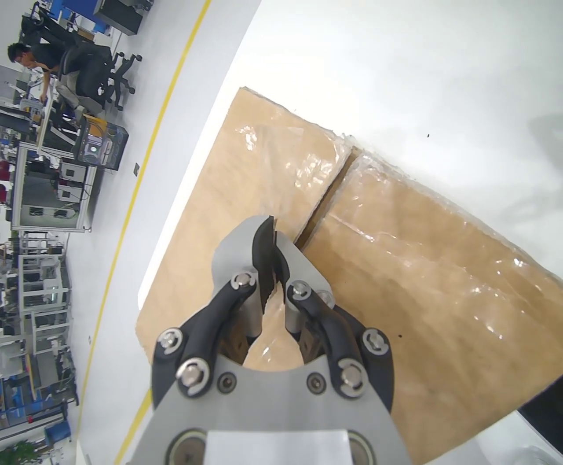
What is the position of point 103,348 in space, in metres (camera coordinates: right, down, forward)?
(-2.245, 1.492, 2.613)

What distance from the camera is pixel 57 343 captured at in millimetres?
3795

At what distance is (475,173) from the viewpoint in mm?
197

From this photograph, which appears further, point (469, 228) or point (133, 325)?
point (133, 325)

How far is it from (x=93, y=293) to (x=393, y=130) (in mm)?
3903

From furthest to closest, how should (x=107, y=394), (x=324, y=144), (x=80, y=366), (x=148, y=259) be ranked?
(x=80, y=366)
(x=107, y=394)
(x=148, y=259)
(x=324, y=144)

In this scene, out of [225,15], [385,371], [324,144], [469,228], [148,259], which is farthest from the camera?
[148,259]

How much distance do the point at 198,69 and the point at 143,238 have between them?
1.533 m

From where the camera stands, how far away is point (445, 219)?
0.094m

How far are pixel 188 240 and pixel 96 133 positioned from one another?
2.973m

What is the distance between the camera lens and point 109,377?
2486mm

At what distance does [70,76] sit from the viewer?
231.5cm

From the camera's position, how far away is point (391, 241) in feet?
0.349

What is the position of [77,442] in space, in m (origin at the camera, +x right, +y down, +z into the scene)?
(-4.122, 4.339, 3.752)

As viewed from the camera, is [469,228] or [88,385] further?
[88,385]

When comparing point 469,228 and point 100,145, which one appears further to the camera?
point 100,145

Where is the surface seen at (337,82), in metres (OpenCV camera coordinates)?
(0.089, -0.215, 0.287)

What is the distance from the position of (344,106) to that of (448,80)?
0.118 meters

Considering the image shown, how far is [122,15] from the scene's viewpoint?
2.304 meters

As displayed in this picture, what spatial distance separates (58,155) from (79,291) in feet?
7.519

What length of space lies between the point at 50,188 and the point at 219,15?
9.997ft

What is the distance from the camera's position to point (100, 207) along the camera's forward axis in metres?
2.832

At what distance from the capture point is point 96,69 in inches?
85.92
